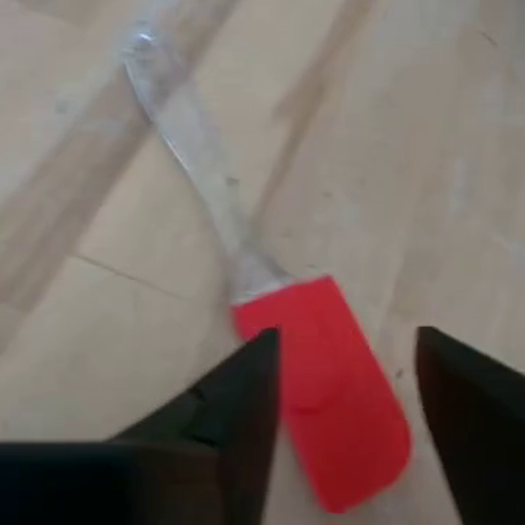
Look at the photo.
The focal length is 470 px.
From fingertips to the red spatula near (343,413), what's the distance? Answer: 0.026 metres
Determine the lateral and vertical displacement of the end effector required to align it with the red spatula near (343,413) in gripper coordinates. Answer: right: 0.001 metres, down: 0.025 metres
